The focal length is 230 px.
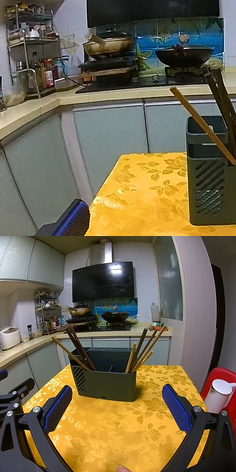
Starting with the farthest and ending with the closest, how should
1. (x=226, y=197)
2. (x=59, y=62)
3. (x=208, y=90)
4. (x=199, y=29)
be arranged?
(x=59, y=62)
(x=199, y=29)
(x=208, y=90)
(x=226, y=197)

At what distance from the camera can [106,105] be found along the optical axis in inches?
42.62

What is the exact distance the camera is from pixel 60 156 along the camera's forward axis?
3.765 ft

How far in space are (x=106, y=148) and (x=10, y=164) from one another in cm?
51.4

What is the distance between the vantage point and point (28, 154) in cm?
88.7

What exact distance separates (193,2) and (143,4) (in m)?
0.31

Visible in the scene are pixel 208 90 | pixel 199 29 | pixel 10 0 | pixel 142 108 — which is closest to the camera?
pixel 208 90

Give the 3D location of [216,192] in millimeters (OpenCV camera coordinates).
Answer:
(140, 108, 292)

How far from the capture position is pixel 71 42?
5.306 feet

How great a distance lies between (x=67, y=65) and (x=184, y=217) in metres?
1.41

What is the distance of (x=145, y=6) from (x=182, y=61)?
1.622 feet

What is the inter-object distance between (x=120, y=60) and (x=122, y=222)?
3.024 ft

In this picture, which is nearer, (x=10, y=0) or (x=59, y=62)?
(x=10, y=0)

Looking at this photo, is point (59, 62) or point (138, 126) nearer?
point (138, 126)

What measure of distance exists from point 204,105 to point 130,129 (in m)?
0.37

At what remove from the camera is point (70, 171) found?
122.4cm

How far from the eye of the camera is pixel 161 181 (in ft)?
1.54

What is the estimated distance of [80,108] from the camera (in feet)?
3.69

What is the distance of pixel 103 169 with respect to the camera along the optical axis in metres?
1.20

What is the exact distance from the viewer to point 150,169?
529 mm

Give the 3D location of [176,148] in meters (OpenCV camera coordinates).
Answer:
(0.279, 0.145, 1.049)

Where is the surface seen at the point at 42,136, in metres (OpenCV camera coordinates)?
(-0.352, 0.073, 0.997)
